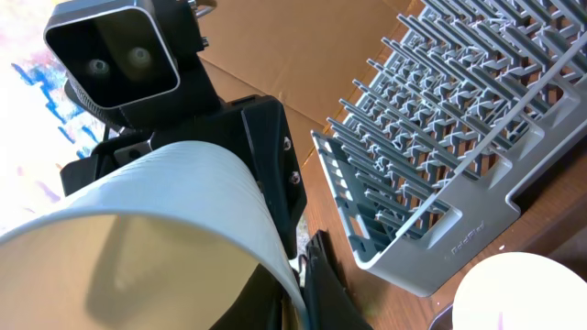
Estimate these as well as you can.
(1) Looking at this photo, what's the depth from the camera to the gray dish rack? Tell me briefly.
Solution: About 42.6 cm from the camera.
